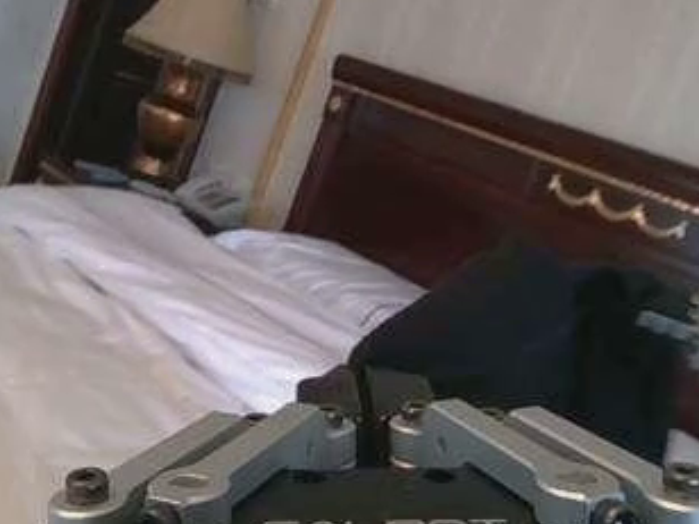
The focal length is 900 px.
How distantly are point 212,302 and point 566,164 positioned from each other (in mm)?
1014

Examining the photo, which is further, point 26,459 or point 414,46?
point 414,46

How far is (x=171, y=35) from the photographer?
2.659 meters

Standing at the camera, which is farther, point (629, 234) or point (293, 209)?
point (293, 209)

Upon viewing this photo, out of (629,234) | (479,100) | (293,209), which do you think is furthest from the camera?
(293,209)

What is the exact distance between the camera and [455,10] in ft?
8.035

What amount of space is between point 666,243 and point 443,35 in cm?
87.2

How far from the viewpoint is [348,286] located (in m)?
2.097

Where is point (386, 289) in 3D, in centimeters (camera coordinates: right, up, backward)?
(8.8, -6.3, -216.9)

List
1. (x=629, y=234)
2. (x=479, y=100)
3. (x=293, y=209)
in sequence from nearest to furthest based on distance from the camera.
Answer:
(x=629, y=234), (x=479, y=100), (x=293, y=209)

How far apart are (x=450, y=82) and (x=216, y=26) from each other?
766 millimetres

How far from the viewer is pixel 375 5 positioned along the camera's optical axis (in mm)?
2633

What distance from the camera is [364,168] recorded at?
254.7 centimetres

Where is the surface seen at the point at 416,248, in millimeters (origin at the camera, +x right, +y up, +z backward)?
(177, 39, -2412)

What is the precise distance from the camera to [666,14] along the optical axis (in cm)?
206.9

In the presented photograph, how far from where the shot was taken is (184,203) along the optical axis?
8.608 ft

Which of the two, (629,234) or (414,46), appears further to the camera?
(414,46)

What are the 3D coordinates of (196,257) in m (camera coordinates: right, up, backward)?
(-0.304, 0.010, -1.771)

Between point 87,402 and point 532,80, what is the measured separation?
1542mm

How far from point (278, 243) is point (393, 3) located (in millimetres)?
846

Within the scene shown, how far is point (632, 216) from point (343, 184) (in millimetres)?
865

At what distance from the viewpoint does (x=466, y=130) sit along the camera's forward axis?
2326 mm

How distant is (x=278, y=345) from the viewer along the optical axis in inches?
54.65
